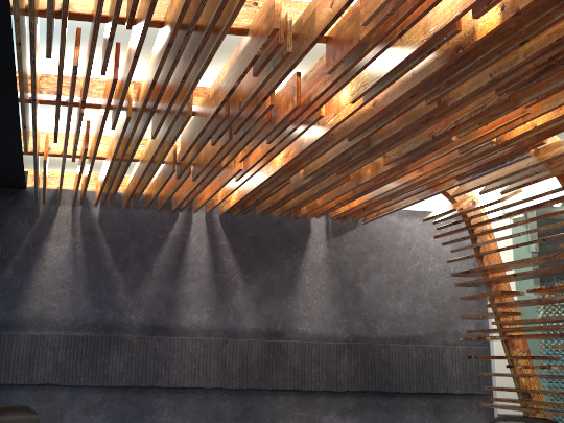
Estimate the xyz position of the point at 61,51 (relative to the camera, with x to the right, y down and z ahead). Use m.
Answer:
(-1.05, -0.75, 4.25)

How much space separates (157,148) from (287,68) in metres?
2.02

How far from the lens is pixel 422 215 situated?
32.4 ft

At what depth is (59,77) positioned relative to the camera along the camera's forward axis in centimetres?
467

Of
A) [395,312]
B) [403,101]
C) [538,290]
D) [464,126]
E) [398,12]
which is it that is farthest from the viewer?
[395,312]

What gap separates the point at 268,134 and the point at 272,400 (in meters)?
4.07

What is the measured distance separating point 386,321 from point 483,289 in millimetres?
1115

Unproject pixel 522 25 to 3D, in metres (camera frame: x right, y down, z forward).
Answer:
(1.03, -0.79, 3.91)

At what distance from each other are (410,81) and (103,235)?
4.98 meters

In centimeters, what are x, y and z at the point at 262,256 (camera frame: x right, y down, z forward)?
(-20, 43, 939)

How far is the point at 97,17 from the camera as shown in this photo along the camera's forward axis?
12.5 feet

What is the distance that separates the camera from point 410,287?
9.73 meters

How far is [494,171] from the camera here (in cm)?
719

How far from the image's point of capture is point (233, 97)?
217 inches

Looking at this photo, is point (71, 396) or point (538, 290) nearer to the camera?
point (538, 290)

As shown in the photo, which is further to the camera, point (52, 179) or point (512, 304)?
point (52, 179)

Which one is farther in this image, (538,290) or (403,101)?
(538,290)

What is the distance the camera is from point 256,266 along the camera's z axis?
9356 mm

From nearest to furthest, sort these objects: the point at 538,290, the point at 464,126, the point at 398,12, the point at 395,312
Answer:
the point at 398,12
the point at 464,126
the point at 538,290
the point at 395,312

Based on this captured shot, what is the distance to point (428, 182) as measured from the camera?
289 inches

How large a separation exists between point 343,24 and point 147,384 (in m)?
5.45

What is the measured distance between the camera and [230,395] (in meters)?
9.12

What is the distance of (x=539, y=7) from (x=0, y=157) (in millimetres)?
4886
